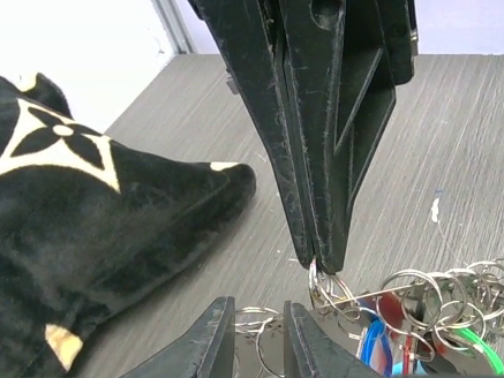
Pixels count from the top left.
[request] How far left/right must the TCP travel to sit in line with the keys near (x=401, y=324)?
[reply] 0.052 metres right.
